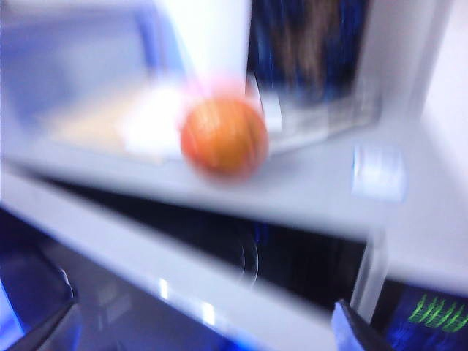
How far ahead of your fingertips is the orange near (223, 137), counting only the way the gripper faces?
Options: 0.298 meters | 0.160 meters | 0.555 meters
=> 0.160 meters
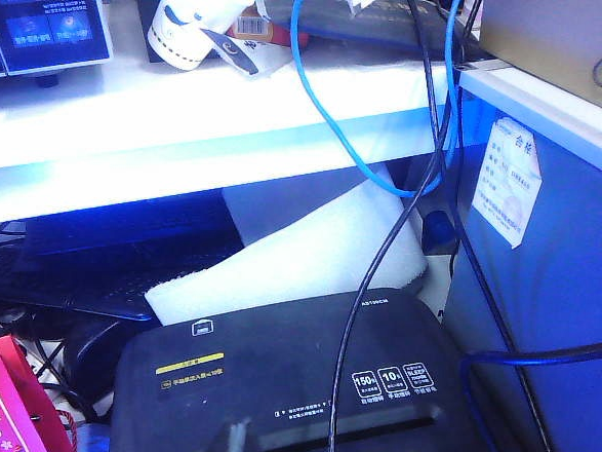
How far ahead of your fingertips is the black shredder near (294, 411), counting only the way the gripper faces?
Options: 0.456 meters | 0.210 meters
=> 0.210 meters
